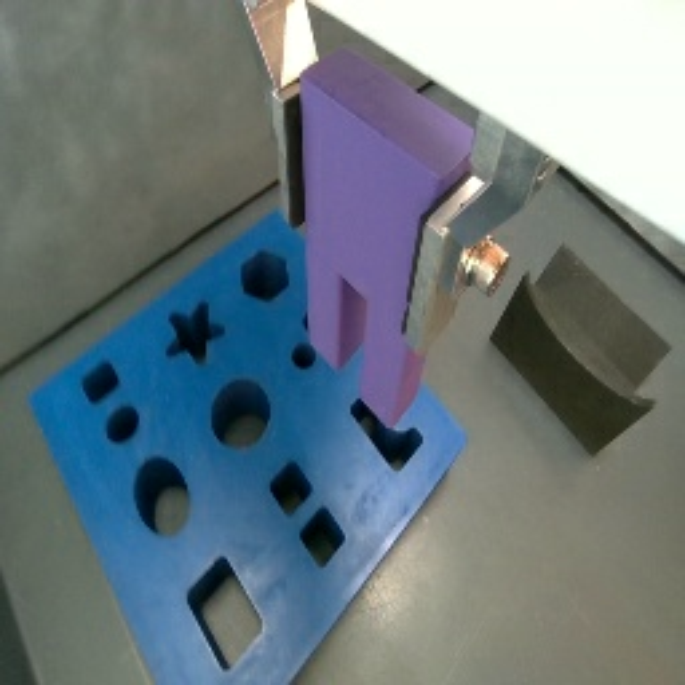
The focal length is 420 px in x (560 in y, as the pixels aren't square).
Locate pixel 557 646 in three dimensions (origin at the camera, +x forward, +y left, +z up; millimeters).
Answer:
(305, -164, -166)

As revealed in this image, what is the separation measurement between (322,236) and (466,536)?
0.25 meters

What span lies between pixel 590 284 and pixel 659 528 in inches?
6.81

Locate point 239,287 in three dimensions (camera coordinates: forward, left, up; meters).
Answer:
(0.350, 0.079, 0.036)

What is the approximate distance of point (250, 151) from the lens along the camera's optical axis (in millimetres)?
444

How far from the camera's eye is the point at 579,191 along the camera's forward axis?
51.3 centimetres

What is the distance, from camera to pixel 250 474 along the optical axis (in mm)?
287

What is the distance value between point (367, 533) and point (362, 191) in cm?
19.7

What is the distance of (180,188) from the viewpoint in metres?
0.41

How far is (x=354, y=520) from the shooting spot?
0.28 m

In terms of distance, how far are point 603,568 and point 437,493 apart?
137 millimetres

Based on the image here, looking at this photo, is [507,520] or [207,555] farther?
[507,520]

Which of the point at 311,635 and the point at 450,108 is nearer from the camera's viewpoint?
the point at 311,635

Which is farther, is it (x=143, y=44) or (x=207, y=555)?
(x=143, y=44)

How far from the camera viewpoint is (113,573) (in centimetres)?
25.5

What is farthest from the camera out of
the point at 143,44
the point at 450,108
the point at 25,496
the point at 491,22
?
the point at 450,108

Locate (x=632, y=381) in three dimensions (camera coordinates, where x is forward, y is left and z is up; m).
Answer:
(0.396, -0.285, -0.026)

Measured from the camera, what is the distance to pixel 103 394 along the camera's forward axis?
328 millimetres

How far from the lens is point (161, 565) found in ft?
0.85

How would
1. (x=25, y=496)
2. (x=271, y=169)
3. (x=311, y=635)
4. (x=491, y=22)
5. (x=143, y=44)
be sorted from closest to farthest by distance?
(x=491, y=22), (x=311, y=635), (x=25, y=496), (x=143, y=44), (x=271, y=169)

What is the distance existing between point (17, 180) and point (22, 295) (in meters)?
0.07

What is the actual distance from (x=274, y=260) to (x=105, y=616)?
240 mm

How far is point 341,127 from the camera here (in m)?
0.13
